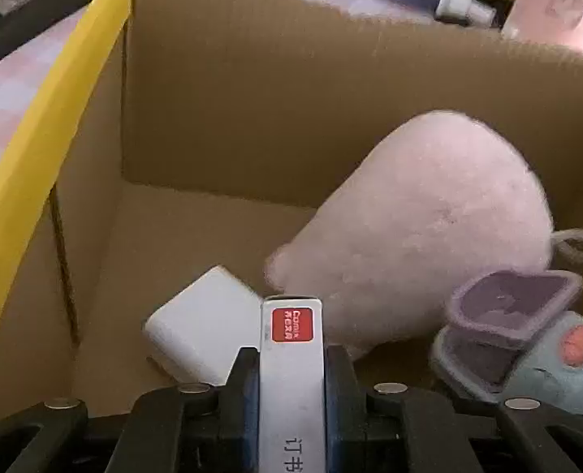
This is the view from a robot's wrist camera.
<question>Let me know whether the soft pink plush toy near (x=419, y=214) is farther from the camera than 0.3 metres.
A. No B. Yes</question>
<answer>A</answer>
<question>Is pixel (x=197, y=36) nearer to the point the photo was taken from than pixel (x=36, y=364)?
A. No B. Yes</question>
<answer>A</answer>
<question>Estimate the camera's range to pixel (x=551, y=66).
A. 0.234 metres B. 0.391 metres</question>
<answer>A</answer>
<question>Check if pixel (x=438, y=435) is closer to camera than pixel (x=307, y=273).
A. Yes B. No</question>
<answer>A</answer>
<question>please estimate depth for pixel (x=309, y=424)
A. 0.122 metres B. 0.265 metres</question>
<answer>A</answer>
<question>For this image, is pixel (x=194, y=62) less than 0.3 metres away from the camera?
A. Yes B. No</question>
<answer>A</answer>
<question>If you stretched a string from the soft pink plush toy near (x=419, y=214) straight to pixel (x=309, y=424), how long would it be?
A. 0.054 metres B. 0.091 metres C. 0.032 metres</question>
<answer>B</answer>
